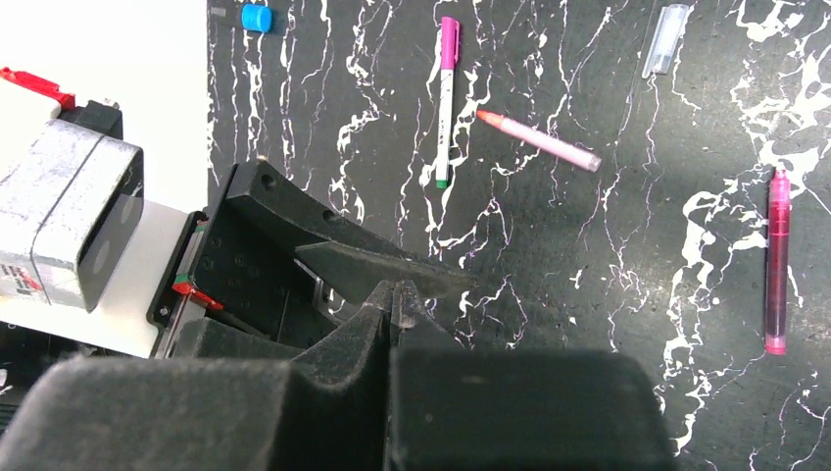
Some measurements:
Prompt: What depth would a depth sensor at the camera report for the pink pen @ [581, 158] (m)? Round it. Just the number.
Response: 0.32

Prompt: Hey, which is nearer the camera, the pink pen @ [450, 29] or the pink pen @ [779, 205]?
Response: pink pen @ [779, 205]

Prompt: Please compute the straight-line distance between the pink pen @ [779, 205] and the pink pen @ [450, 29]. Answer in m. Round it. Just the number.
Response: 0.26

